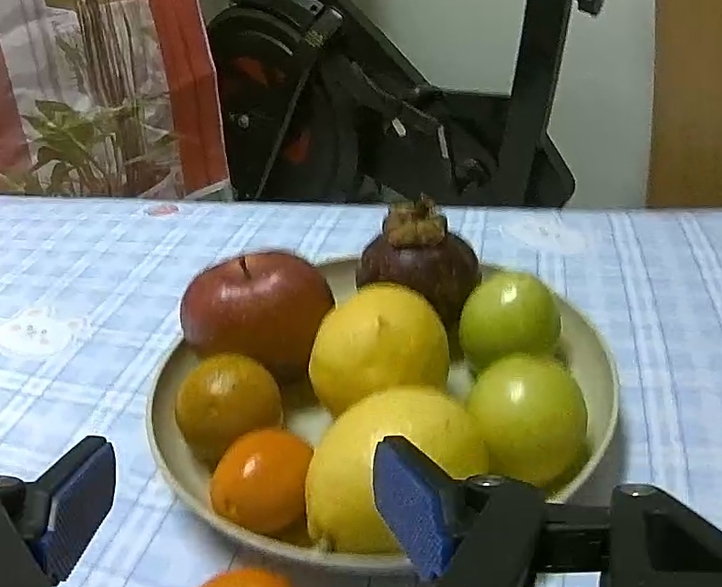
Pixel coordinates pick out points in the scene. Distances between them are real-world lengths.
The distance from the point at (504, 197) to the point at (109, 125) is 67.2 centimetres.
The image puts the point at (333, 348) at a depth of 25.3 centimetres.
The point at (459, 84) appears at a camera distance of 133.9 centimetres.
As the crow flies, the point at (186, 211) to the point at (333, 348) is 29.2 centimetres.
